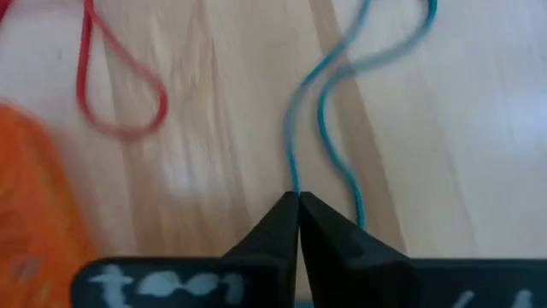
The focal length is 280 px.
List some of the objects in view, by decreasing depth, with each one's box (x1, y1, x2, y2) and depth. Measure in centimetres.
red string: [76, 0, 168, 141]; 12.1 cm
orange object: [0, 105, 97, 308]; 10.8 cm

